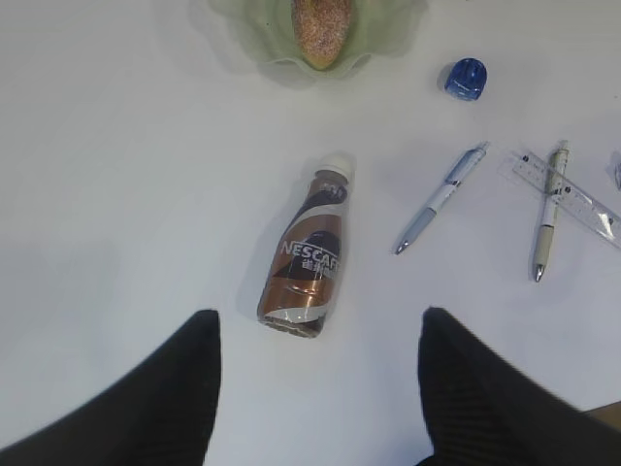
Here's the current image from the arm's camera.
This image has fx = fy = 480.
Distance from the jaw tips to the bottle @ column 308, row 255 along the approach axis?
Approximately 25.6 centimeters
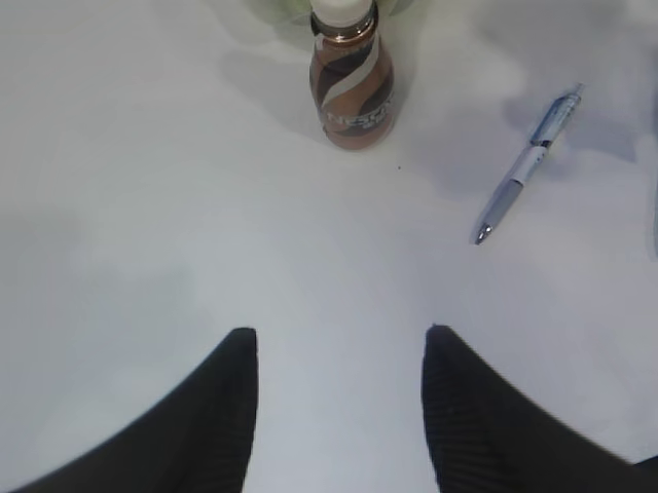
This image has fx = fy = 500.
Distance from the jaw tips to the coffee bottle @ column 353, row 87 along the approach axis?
Approximately 22.2 centimeters
